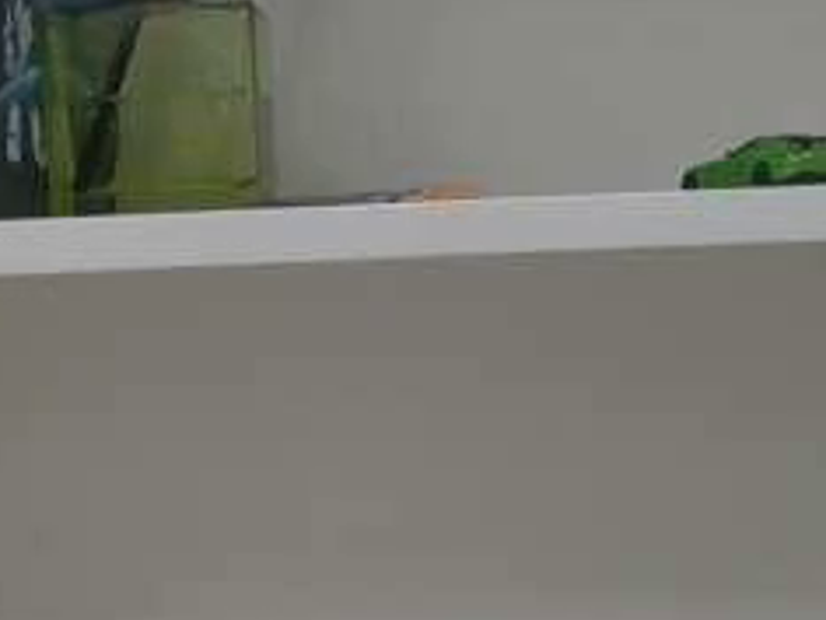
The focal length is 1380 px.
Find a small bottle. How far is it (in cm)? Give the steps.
Pixel: (155, 99)
Opposite edges: (44, 78), (261, 66)
Size in pixels = √((261 − 44)² + (78 − 66)²) = 217 px
Actual size ≈ 9.0 cm
Depth = focal length × actual size ÷ size in pixels = 1380 × 9.0 ÷ 217 = 57.2 cm
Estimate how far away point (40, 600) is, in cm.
72.8
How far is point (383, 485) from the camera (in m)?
0.714
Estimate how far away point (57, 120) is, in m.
0.568
